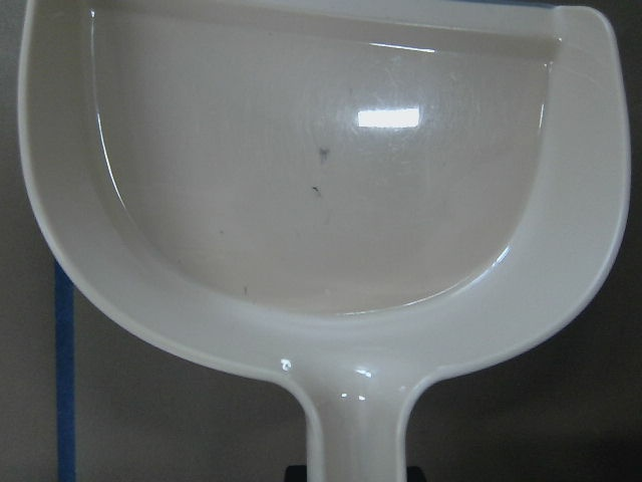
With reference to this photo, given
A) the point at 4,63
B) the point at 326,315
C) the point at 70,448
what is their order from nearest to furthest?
the point at 326,315 < the point at 4,63 < the point at 70,448

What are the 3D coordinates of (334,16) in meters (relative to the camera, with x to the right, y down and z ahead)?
(0.006, -0.110, 0.225)

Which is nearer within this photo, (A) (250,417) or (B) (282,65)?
(B) (282,65)

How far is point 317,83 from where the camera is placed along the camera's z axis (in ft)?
0.744

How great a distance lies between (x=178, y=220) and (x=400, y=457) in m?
0.142

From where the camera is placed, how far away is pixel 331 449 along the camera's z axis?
0.486 feet

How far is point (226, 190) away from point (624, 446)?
294 millimetres

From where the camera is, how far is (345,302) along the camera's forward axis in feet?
0.727

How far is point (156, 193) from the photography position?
22.0 cm

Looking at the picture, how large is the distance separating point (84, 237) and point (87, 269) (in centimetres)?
1.7

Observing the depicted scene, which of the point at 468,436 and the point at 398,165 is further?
the point at 468,436

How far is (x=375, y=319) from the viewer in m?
0.206

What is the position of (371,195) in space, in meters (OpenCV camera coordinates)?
(0.024, -0.024, 0.228)

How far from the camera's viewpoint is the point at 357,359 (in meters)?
0.174

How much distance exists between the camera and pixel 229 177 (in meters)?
0.223

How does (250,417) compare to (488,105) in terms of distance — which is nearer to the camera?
(488,105)

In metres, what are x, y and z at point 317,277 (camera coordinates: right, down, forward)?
(-0.002, 0.016, 0.223)

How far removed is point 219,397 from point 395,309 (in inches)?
4.89

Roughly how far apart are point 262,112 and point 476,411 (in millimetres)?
215

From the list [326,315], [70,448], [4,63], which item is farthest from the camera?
[70,448]

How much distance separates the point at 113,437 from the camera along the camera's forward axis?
0.880ft

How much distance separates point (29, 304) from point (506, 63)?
0.934 feet

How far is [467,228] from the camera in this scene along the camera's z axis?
23.1 centimetres
